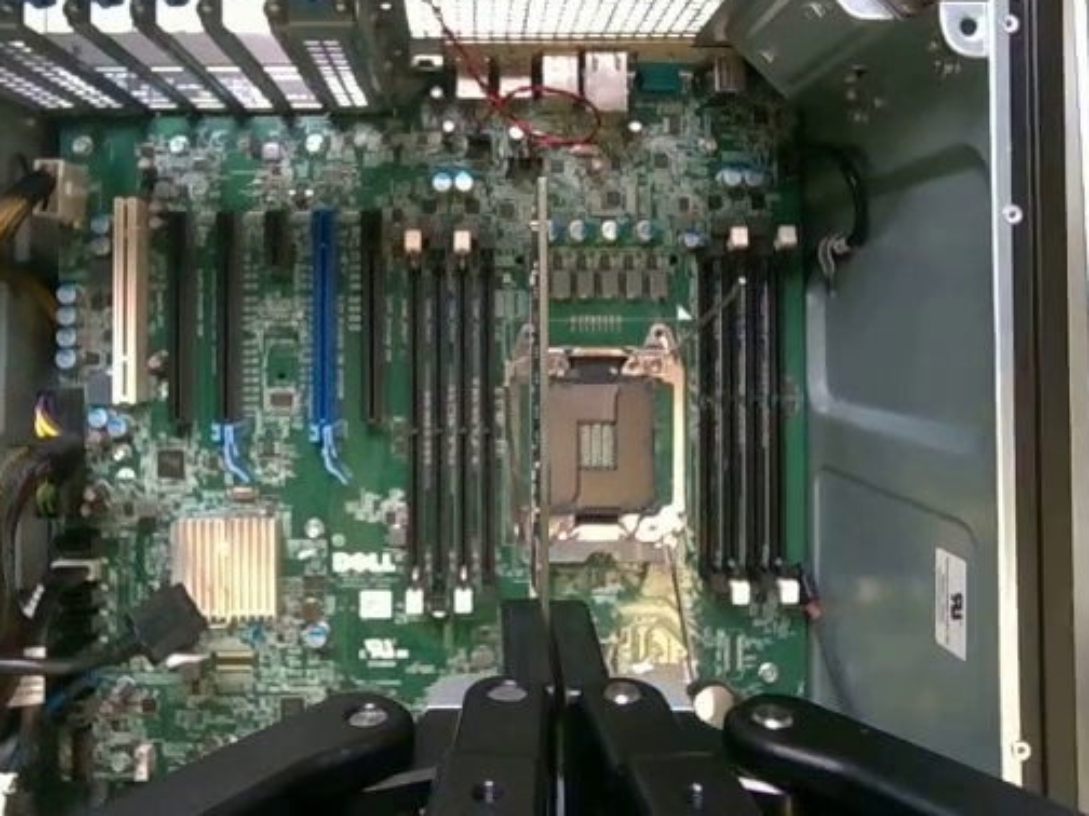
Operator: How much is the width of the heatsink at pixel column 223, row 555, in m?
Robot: Something like 0.044 metres.
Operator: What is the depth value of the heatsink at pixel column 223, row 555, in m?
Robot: Roughly 0.357 metres from the viewpoint.
